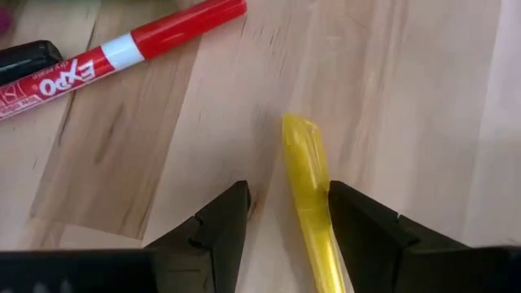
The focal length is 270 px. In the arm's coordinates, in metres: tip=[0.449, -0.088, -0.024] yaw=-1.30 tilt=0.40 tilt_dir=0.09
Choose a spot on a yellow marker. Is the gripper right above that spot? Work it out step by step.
Yellow marker: pixel (308, 189)
Where the gripper would land: (291, 191)
Offset right in the image ≈ 0.003 m
Offset up in the image ≈ 0.003 m
Image right, in the arm's axes = (cos(yaw), sin(yaw)) = (cos(-1.30), sin(-1.30)) = (0.267, -0.964)
Image up, in the arm's axes = (-sin(yaw), cos(yaw)) = (0.964, 0.267)
Move = offset right × image right + offset up × image up = 0.003 × (0.267, -0.964) + 0.003 × (0.964, 0.267) = (0.004, -0.002) m
New position = tip + move = (0.449, -0.088) + (0.004, -0.002) = (0.453, -0.090) m
Length of the move = √(0.004² + (-0.002)²) = 0.004 m
Lined up (within 0.02 m)? 0.004 < 0.02, so yes
